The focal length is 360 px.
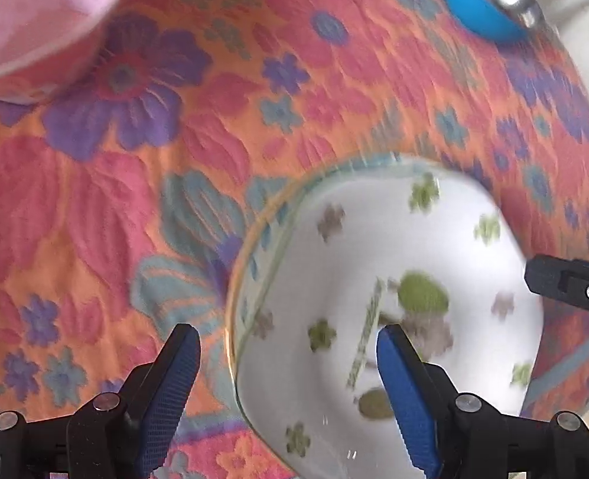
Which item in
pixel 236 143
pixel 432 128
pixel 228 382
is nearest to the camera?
pixel 228 382

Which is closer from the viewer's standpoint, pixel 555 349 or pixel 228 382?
pixel 228 382

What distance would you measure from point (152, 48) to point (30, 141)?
4.12 inches

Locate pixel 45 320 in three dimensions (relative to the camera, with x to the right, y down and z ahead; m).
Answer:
(-0.140, 0.046, 0.165)

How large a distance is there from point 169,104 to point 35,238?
117 millimetres

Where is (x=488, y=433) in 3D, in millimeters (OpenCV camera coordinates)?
(44, 44, 65)

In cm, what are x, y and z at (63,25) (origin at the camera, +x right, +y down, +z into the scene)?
(-17.3, -16.1, 19.7)

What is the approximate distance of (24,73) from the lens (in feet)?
0.41

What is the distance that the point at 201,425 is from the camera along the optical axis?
0.18m

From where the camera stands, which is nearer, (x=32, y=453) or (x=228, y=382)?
(x=32, y=453)

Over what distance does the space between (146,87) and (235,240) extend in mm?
117

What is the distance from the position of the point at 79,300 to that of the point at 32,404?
0.07m

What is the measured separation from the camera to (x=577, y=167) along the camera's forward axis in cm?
32.8

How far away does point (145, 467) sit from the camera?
0.207 ft

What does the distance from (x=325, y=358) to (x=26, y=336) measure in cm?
17.1

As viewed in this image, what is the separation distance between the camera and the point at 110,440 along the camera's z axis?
0.201ft

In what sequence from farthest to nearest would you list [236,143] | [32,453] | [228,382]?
[236,143], [228,382], [32,453]

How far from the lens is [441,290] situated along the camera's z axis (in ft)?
0.70

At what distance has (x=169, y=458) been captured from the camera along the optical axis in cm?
16.9

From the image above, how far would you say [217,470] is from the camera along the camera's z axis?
0.17 metres

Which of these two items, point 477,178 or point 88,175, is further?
point 477,178

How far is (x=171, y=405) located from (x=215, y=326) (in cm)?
10.8

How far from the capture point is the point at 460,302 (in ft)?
0.70
